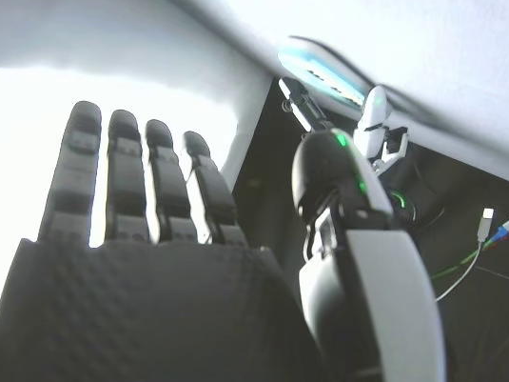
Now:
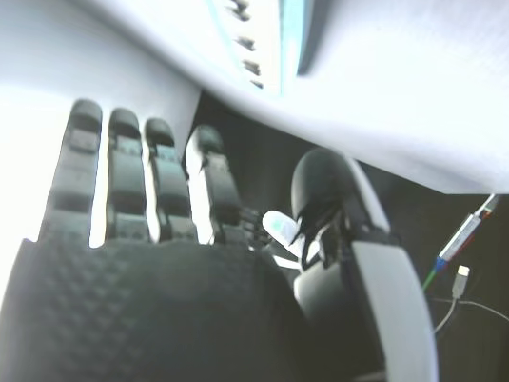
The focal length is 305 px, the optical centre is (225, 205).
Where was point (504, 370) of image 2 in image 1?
out of view
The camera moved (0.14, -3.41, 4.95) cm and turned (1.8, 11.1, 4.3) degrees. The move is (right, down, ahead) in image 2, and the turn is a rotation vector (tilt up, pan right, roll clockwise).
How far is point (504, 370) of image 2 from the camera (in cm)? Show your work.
Match in image 1: out of view, so can't triangulate
Depth by eye ≈ 79.7 cm
